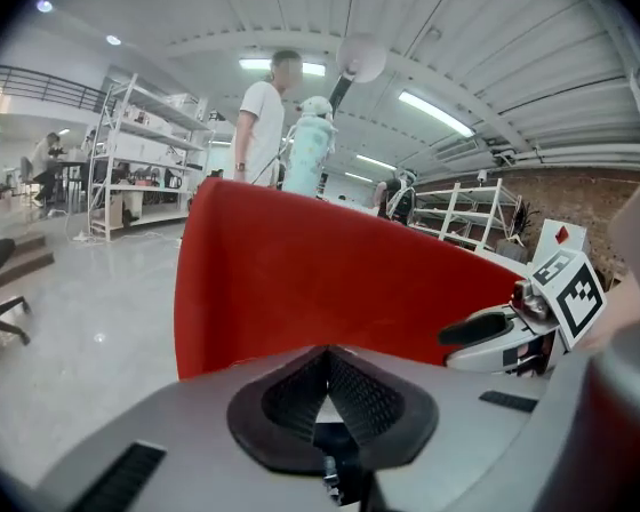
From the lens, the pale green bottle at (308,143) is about 304 millimeters away.
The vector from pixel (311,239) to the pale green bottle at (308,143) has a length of 210 millimeters.
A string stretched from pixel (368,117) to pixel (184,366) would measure 4259 millimeters.
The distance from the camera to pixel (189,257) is 207 millimeters.
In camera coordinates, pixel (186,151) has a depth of 2734 millimeters.
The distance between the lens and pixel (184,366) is 214 millimeters.
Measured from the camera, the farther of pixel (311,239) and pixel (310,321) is pixel (310,321).
